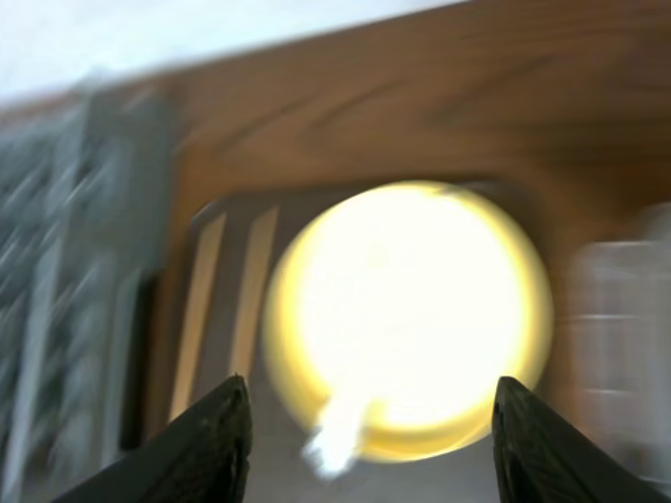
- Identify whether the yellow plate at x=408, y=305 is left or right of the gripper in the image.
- Right
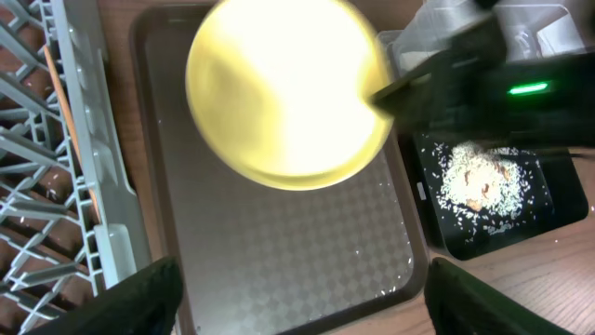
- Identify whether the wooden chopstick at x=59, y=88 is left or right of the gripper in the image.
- Left
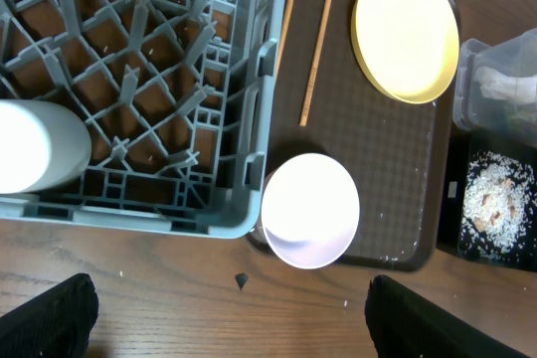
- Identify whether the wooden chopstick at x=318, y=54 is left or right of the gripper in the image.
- Right
